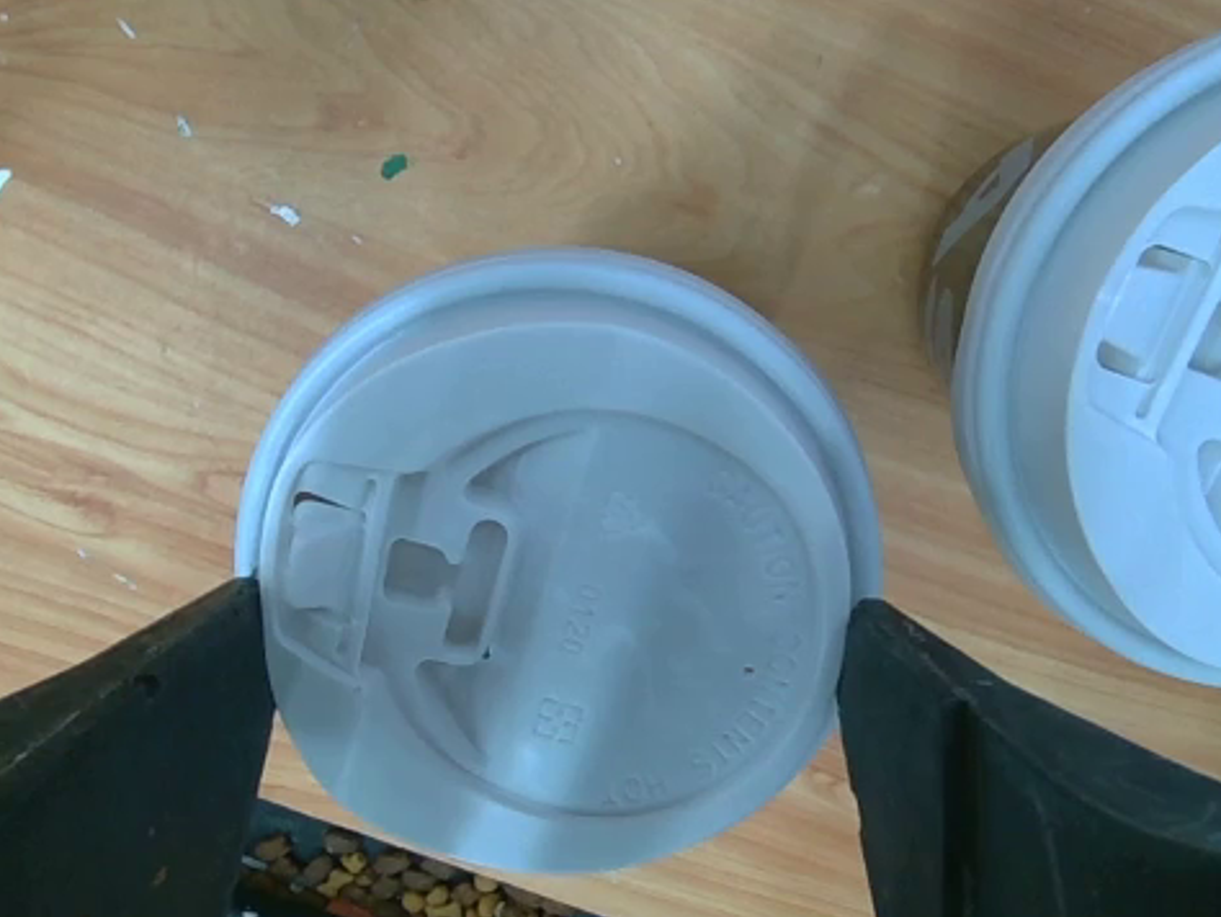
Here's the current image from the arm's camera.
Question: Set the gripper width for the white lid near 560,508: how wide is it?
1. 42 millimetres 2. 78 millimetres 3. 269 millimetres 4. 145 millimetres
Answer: 2. 78 millimetres

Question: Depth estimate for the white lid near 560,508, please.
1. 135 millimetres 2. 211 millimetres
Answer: 1. 135 millimetres

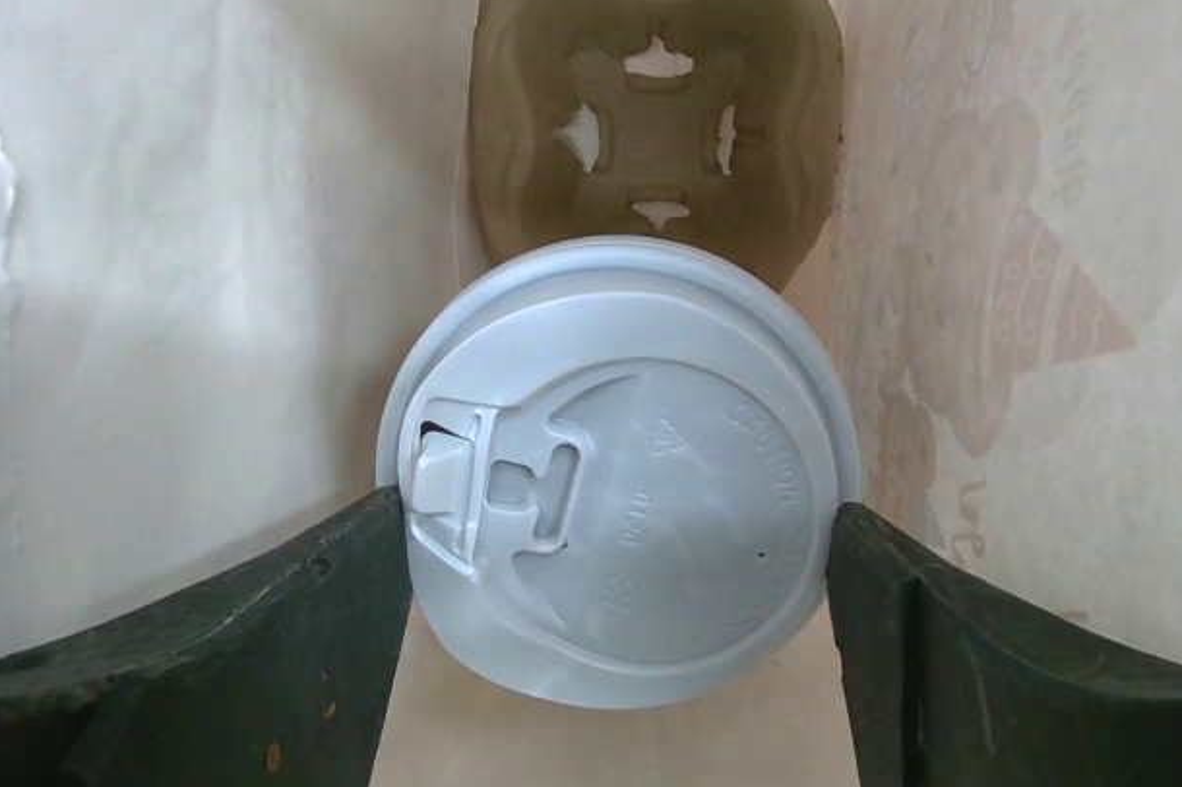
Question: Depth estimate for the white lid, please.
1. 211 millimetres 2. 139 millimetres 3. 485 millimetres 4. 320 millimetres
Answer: 2. 139 millimetres

